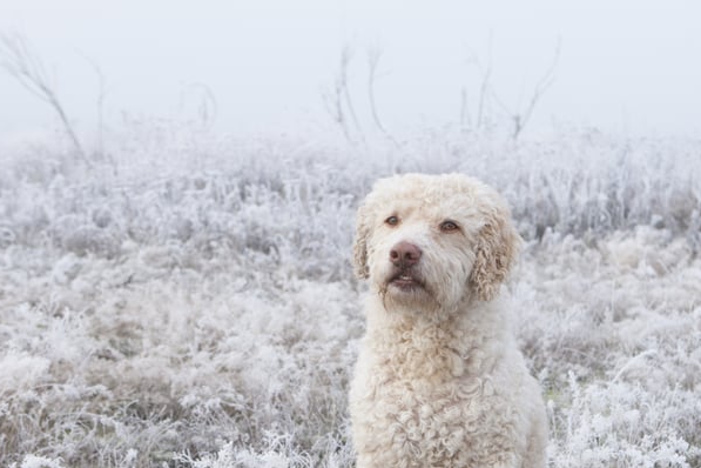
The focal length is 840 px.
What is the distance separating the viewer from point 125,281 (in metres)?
6.94

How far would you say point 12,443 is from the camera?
13.8 ft

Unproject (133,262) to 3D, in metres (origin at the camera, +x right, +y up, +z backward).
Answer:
(-1.78, -0.24, -7.20)

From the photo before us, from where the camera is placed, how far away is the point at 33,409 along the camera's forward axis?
14.7 ft

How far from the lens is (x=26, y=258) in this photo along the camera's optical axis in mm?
7380

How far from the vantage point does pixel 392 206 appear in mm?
2869

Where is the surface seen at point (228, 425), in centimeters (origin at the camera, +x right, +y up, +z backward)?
(-62, -98, -438)

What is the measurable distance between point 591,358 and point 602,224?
3.74m

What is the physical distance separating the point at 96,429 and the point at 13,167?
7.91m

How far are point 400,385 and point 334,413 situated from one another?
179 centimetres

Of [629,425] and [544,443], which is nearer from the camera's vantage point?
[544,443]

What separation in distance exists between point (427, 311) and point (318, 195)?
21.5ft

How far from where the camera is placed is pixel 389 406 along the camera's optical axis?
2.74 metres

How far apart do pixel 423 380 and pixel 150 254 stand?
199 inches

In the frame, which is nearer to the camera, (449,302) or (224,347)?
(449,302)

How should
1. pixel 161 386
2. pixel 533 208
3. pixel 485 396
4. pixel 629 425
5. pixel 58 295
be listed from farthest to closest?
pixel 533 208, pixel 58 295, pixel 161 386, pixel 629 425, pixel 485 396

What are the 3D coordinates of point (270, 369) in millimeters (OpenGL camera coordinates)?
(-449, -771, -4836)

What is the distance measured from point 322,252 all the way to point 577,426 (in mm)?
3681

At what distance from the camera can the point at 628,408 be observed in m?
4.14

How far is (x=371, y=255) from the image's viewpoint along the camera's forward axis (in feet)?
9.36

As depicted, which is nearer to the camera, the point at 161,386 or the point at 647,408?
the point at 647,408

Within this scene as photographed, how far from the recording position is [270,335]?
5.39 metres

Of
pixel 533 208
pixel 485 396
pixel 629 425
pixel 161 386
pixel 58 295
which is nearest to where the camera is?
pixel 485 396
